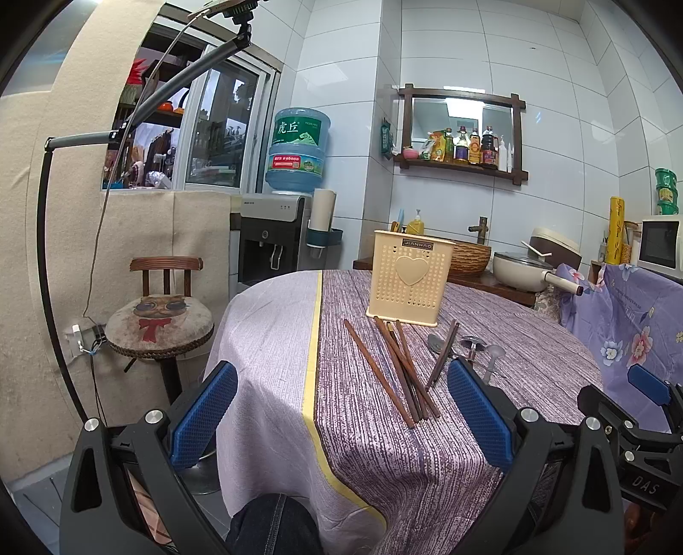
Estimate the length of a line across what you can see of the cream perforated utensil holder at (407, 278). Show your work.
Physical size ~ 12.9 cm
Opposite edges: (372, 272), (445, 284)
Apparent size = sqrt((445 - 372)**2 + (284 - 272)**2) = 74 px
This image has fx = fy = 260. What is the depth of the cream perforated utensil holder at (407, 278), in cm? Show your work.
Depth = focal length * physical size / apparent size = 260 * 12.9 / 74 = 45.3 cm
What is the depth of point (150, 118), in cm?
69.7
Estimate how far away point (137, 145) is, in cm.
70.2
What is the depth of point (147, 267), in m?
0.664
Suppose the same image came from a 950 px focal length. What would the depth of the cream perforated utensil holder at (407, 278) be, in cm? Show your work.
Depth = focal length * physical size / apparent size = 950 * 12.9 / 74 = 165.6 cm
